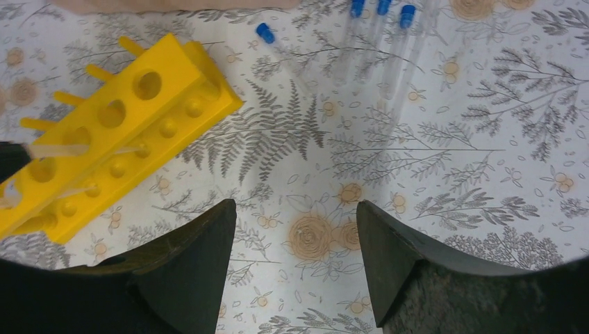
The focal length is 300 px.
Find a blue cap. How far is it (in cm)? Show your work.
Position in the image: (262, 30)
Opposite edges: (258, 25), (274, 41)
Size in pixels = √((274 − 258)² + (41 − 25)²) = 23 px
True size ≈ 2.0 cm
Distance = focal length × true size / size in pixels = 300 × 2.0 / 23 = 26.1 cm
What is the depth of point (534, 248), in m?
0.266
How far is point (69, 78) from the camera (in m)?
0.308
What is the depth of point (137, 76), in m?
0.206
